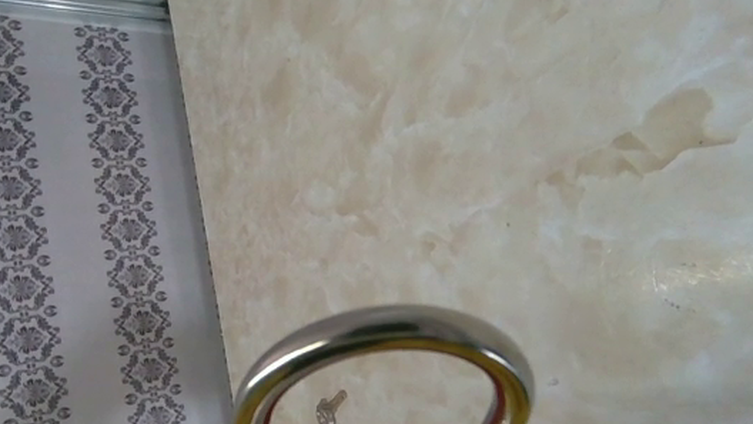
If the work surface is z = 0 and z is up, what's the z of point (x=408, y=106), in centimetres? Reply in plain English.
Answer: It's 0.0 cm up.
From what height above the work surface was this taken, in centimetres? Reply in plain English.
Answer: The camera is at 24.8 cm.
